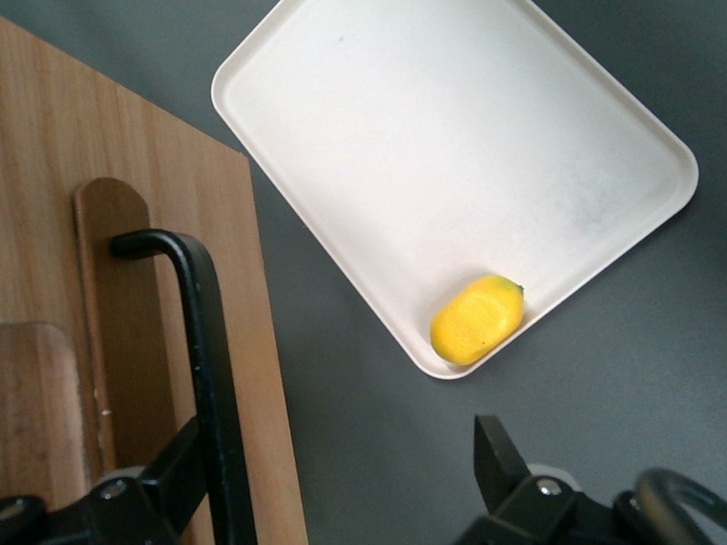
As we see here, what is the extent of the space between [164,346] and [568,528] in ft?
0.457

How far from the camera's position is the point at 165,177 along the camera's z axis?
0.652 feet

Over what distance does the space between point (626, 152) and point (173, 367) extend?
0.354 m

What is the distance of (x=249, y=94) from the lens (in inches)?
17.19

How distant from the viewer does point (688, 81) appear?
332 millimetres

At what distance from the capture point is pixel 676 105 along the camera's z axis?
33.4 cm

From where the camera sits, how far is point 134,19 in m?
0.480

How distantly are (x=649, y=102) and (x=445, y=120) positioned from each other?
0.519ft

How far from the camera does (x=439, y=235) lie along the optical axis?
382mm

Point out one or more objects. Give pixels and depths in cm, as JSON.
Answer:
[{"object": "handle", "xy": [210, 363], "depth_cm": 12.8}]

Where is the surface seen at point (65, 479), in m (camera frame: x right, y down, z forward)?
(-0.087, 0.059, 0.124)

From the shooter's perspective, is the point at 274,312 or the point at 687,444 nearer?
the point at 687,444

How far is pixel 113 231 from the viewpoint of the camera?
0.498 ft

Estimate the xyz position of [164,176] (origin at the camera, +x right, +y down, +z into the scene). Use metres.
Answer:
(-0.093, -0.044, 0.198)

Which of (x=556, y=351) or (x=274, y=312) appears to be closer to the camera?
(x=556, y=351)

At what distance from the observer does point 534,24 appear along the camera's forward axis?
1.191 feet

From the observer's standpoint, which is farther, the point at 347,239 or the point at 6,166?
the point at 347,239

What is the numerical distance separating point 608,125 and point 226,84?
357 millimetres
